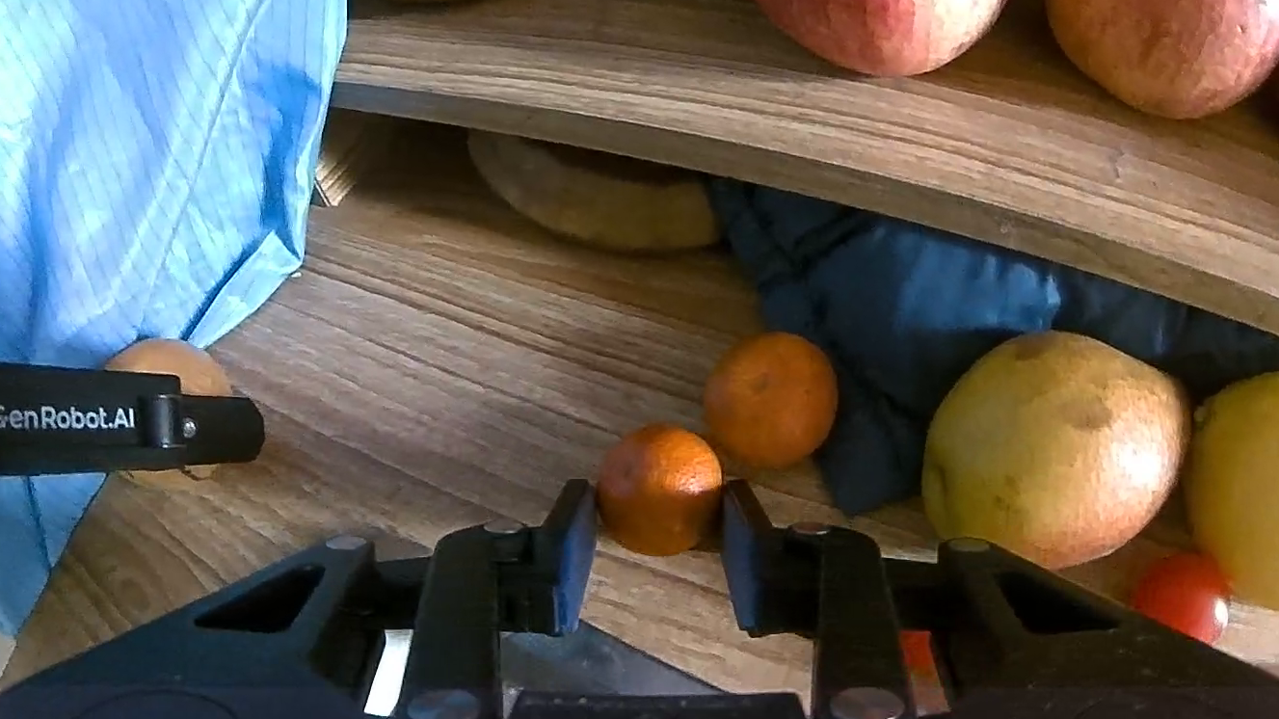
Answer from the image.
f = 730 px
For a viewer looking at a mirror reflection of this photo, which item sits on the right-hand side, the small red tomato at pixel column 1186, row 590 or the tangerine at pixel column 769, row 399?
the tangerine
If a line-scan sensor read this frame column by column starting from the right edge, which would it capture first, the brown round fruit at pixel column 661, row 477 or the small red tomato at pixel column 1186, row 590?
the small red tomato
